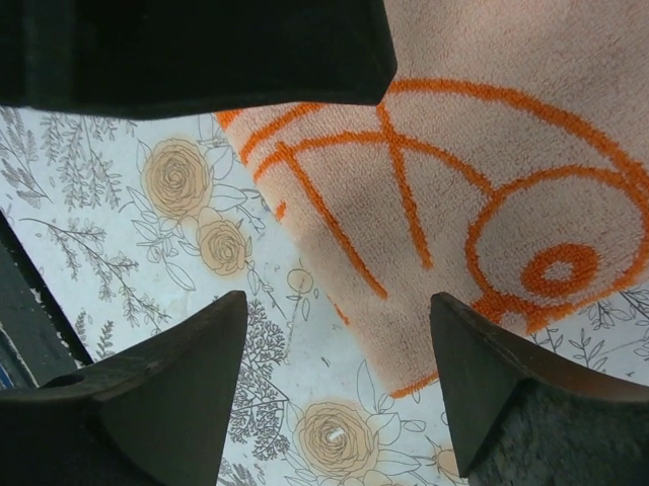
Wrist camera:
1. My fingers vs the orange hem at column 400, row 394: how far apart, left to right (centimetres)?
2.7 right
2. from the fingertips, is the orange towel at column 549, row 167 under 4.4 cm away
no
